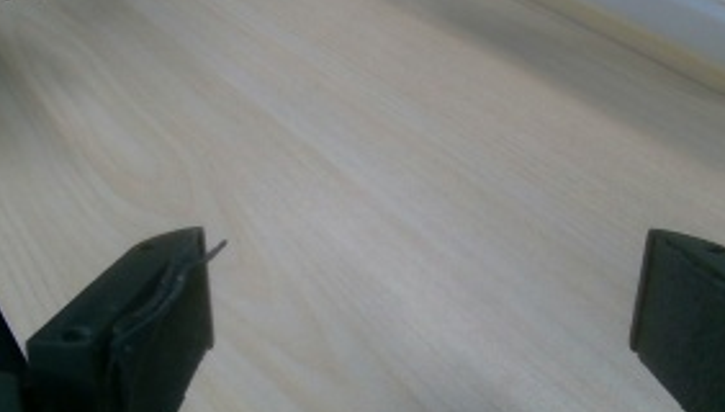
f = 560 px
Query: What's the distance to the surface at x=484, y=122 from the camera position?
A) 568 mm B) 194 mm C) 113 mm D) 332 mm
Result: B
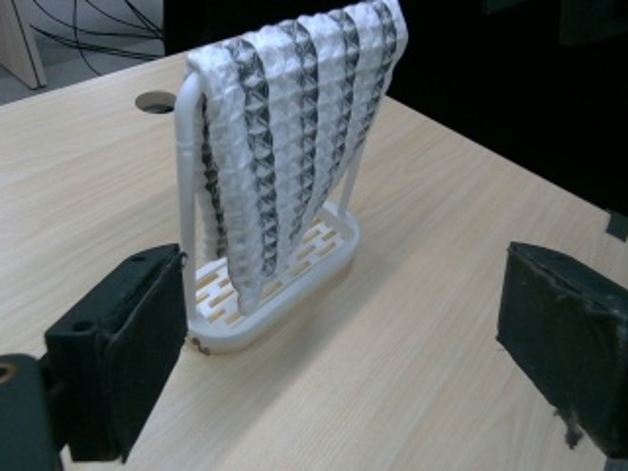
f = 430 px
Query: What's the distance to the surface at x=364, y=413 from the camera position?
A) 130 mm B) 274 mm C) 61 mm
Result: B
